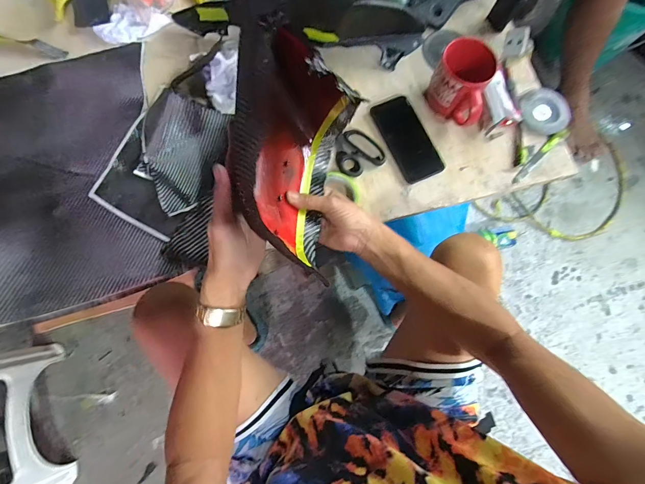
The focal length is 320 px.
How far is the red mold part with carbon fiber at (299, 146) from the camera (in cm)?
38.9
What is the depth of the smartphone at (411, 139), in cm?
59.6
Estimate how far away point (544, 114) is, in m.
0.608
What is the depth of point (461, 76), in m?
0.521
